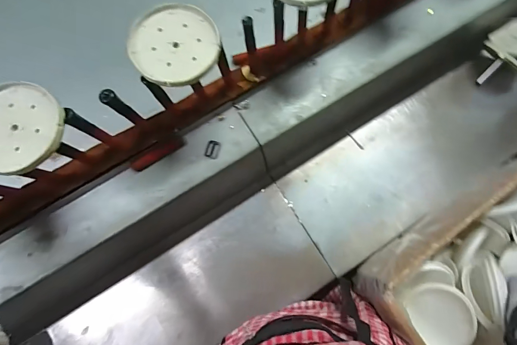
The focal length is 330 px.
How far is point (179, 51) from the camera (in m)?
0.423
